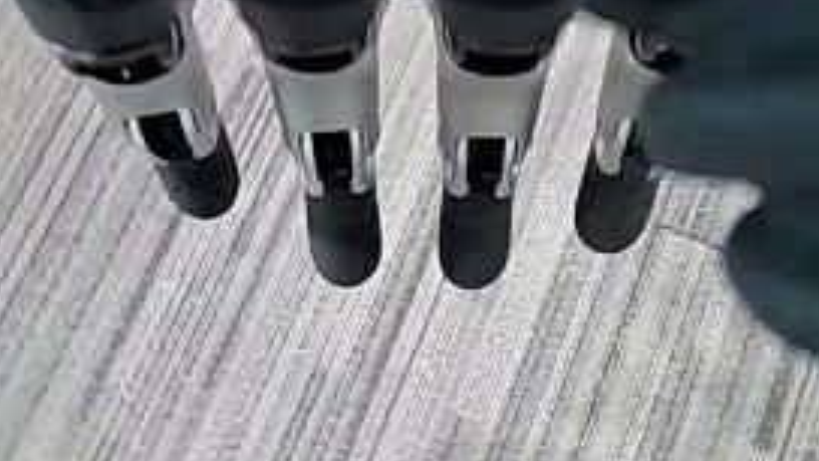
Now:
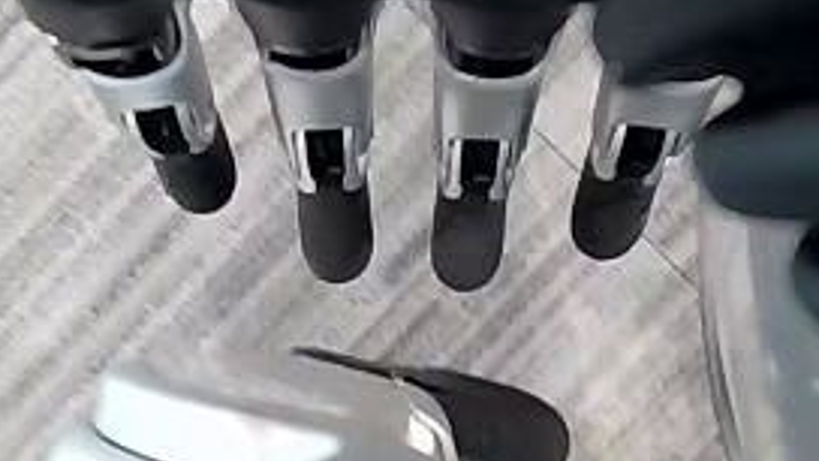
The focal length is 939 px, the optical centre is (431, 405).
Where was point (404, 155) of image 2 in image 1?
[734, 343]
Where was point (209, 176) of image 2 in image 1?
on the gripper
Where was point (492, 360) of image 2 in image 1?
out of view
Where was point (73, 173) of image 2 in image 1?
out of view
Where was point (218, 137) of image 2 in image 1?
on the gripper
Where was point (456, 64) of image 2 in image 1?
on the gripper
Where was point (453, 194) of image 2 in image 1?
on the gripper
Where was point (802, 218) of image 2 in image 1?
on the gripper
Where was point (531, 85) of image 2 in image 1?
on the gripper
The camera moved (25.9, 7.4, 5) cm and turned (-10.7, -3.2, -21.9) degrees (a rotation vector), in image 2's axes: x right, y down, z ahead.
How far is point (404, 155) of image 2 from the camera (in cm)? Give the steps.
In image 1: (734, 343)
Lens distortion: small
With the camera's turn undone = (734, 343) rotated by (10.7, 3.2, 21.9) degrees = (833, 298)
Disparity in x = 833 - 404 = 429 px
Pixels from centre = 833 - 431 = 402 px
Depth = (focal length × move right - pixels from centre × move ahead) / disparity = (939 × 25.9 - 402 × 5) / 429 = (24320.1 - 2010) / 429 = 22310.1 / 429 = 52.0 cm
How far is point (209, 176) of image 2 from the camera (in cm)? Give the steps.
In image 1: it moves with the camera, so can't triangulate
Depth by eye ≈ 16.7 cm
